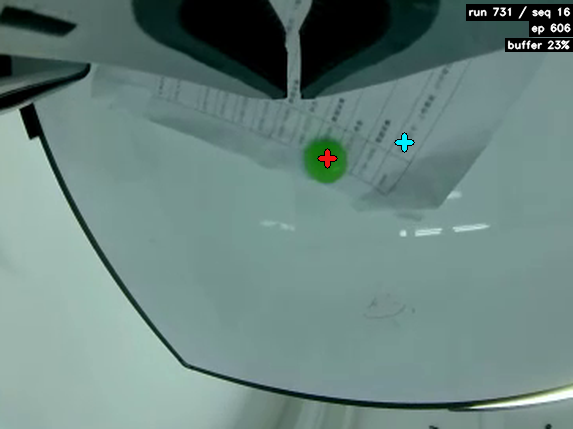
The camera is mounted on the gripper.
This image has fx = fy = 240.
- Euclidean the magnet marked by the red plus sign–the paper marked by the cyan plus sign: 5.3 cm
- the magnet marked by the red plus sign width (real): 3.0 cm
